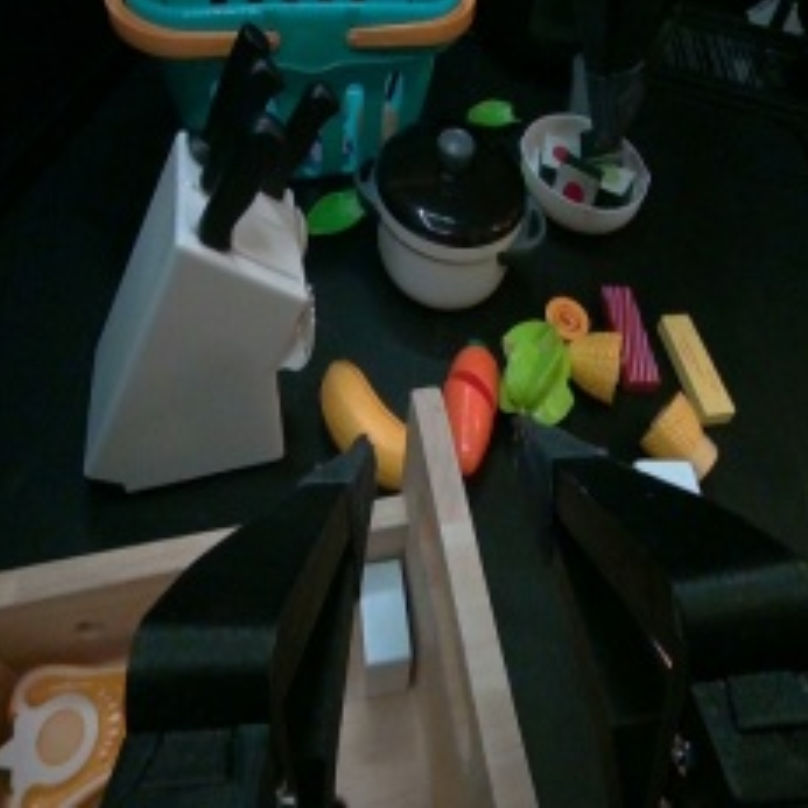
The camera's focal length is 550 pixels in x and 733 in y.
Query: Where along the depth axis is the knobbed lid, counting from the camera? [centimeters]
Result: 38.3
Query: What's the depth of the carrot at pixel x=473, y=379 in this frame? [centimeters]
Result: 34.9
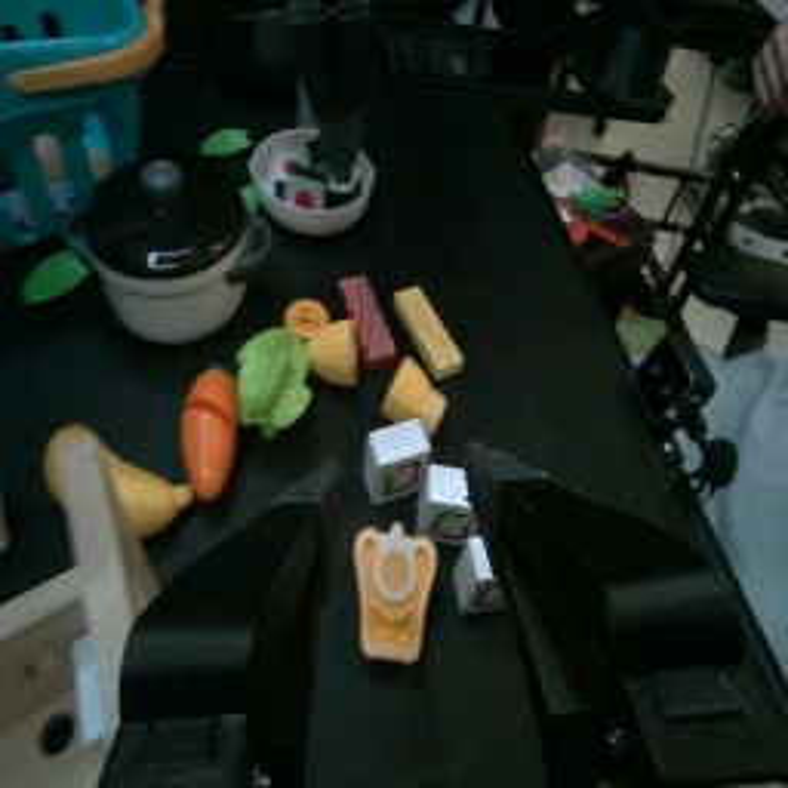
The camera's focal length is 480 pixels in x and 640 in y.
Query: Where along the depth axis is the banana, counting from the camera? [centimeters]
Result: 27.6
Query: What's the depth of the knobbed lid in this frame? [centimeters]
Result: 33.1
